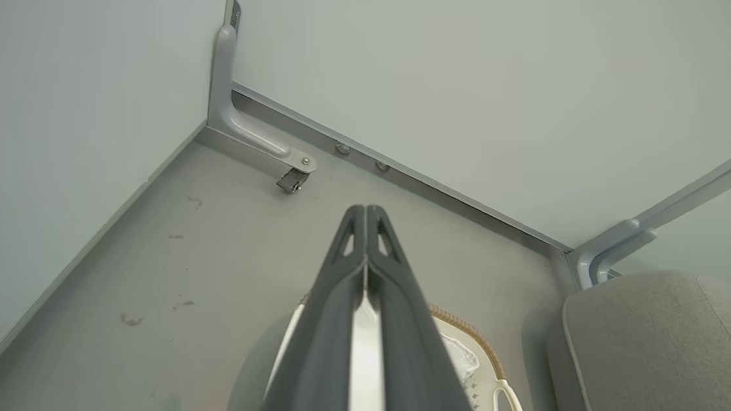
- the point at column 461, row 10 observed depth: 0.485 metres
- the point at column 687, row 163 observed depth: 0.618 metres
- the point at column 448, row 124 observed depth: 0.635 metres
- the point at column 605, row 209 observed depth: 0.733 metres
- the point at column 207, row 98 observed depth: 0.505 metres
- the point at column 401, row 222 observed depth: 0.736 metres
